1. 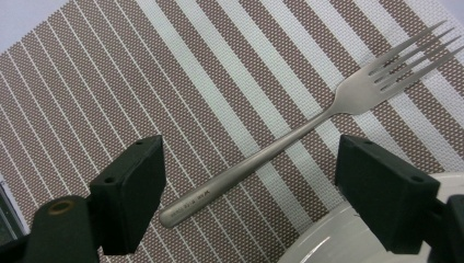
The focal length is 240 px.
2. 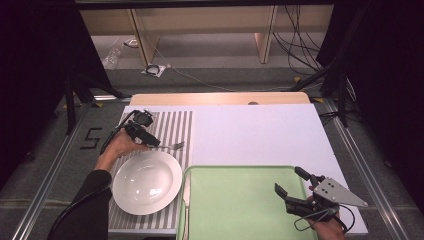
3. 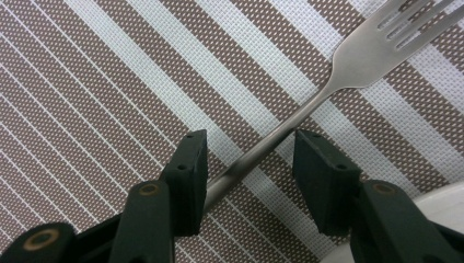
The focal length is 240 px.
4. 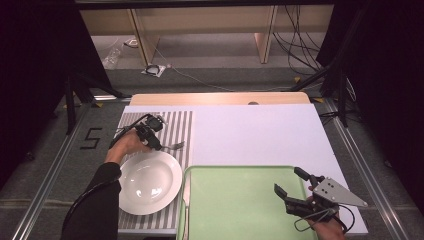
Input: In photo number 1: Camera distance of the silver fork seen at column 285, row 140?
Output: 14.7 centimetres
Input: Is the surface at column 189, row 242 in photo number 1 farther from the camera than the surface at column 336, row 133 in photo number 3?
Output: yes
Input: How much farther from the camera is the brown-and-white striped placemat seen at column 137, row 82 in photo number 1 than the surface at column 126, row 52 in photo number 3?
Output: 4.5 centimetres
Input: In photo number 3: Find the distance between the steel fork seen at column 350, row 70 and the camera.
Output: 10.6 centimetres
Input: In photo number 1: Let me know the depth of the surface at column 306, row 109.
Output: 15.1 centimetres
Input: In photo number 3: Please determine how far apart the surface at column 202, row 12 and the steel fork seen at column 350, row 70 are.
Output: 7.4 centimetres
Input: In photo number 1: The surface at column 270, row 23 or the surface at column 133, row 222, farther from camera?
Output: the surface at column 270, row 23
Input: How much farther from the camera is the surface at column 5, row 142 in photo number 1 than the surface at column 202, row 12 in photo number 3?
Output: 6.0 centimetres
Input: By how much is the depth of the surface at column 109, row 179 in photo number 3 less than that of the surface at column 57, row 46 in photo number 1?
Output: 4.6 centimetres
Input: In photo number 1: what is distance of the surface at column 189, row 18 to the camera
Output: 16.5 centimetres
